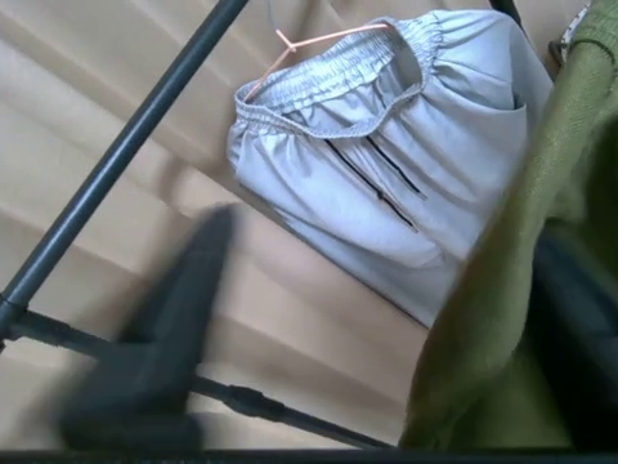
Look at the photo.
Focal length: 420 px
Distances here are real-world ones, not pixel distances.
The spot at (395, 297) lies at a distance from the spot at (389, 326) of about 68 millimeters.
The distance separating the spot at (380, 407) and the spot at (415, 32) is roughly 934 millimeters.
Relative to the camera, the spot at (395, 297) sits at a depth of 886 millimeters.
The z-distance from the camera to the spot at (18, 397) is 570 millimeters.
From the camera, the spot at (380, 407) is more distant than the spot at (370, 89) by 557 millimeters.
The difference in camera distance, the spot at (389, 326) minus the spot at (415, 32), is 457 millimeters.
The distance from the camera to the spot at (473, 135) comes out to 528 millimeters.
